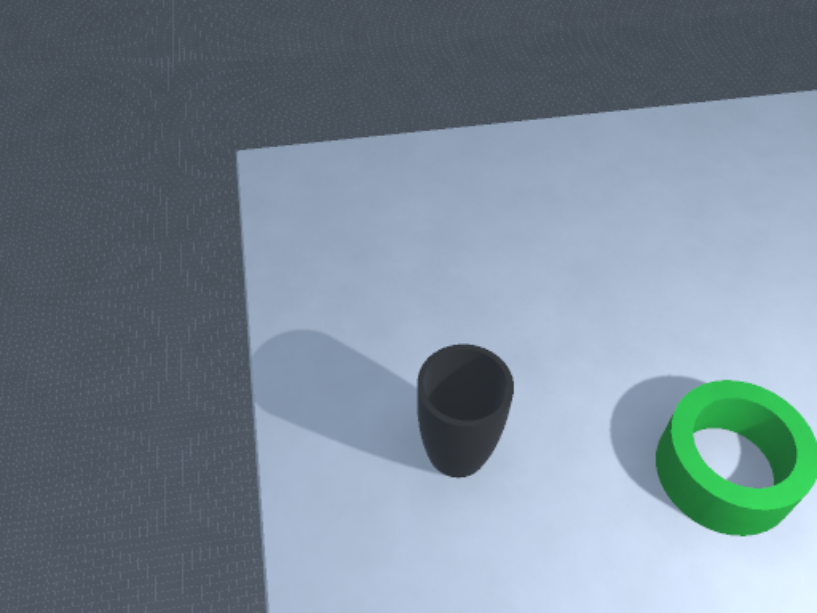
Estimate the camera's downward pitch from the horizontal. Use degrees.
around 53°

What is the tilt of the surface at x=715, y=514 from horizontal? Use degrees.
around 90°

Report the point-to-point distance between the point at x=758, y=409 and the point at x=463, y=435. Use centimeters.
around 24.5 cm

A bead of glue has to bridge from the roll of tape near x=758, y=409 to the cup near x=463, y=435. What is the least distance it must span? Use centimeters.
around 12.6 cm

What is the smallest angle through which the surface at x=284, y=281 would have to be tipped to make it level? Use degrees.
around 0°

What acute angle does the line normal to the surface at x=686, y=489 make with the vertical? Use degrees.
around 90°

